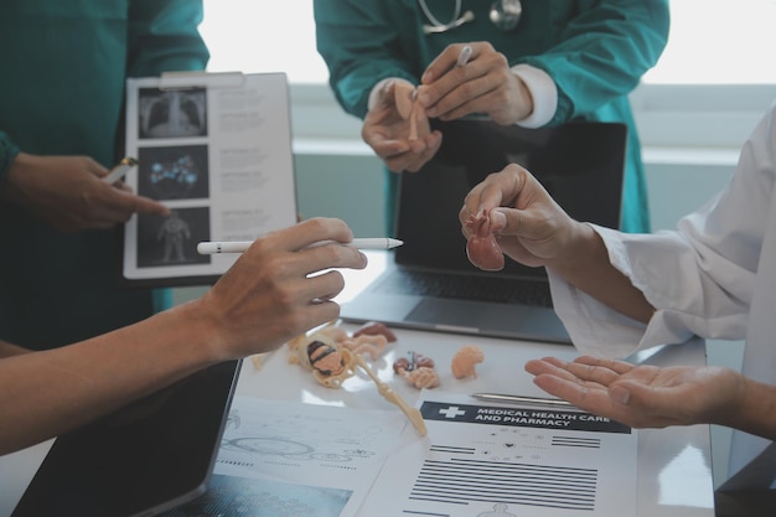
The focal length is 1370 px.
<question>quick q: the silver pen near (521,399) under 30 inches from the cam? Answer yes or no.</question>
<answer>no</answer>
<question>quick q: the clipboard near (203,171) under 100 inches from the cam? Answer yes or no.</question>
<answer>yes</answer>
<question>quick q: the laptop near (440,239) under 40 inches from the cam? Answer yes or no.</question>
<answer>no</answer>
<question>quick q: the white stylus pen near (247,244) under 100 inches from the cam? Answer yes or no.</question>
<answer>yes</answer>
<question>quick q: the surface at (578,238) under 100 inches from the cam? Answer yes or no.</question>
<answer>yes</answer>
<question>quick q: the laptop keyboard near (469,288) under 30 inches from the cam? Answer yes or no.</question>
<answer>no</answer>
